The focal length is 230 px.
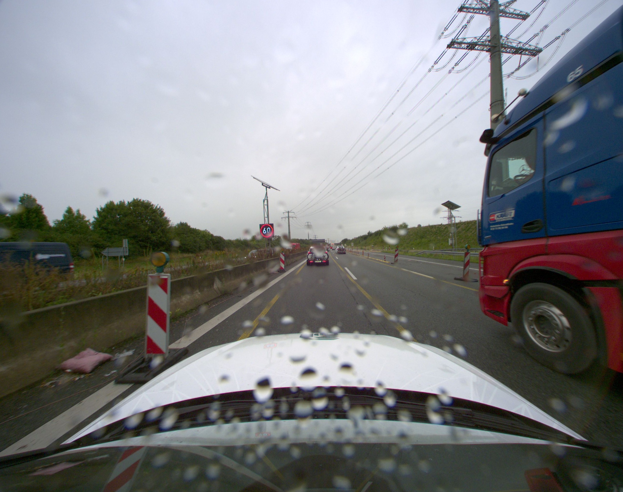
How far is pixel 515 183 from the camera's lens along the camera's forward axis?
332 centimetres

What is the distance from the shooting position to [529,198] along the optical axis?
3.05 meters

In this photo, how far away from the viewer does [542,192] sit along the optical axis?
2.87 metres

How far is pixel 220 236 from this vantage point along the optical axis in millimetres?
67960

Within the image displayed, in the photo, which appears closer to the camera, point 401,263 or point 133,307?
point 133,307

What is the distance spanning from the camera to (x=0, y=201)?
34.5 metres

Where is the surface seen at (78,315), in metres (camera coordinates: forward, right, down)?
(3.26, -3.32, 0.97)

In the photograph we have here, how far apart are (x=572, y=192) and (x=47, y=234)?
57.0 m

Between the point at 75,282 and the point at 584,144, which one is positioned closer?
the point at 584,144

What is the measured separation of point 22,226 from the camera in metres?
34.9

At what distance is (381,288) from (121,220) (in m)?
51.9

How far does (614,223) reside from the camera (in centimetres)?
219

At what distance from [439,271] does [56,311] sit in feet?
47.8

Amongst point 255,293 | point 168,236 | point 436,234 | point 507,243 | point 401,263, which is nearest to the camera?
point 507,243

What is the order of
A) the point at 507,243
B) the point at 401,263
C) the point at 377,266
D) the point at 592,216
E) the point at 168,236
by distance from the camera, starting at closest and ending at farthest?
1. the point at 592,216
2. the point at 507,243
3. the point at 377,266
4. the point at 401,263
5. the point at 168,236

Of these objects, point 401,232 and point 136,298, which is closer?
point 136,298

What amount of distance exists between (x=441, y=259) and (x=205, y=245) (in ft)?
177

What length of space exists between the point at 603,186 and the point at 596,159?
28 cm

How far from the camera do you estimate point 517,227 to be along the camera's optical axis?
327cm

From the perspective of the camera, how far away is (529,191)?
9.99 feet

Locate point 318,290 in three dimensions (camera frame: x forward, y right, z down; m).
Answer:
(8.05, 0.08, 1.57)

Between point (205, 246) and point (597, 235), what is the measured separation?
6557cm

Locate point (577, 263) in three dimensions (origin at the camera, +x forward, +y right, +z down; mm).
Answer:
(2494, 2802, 196)
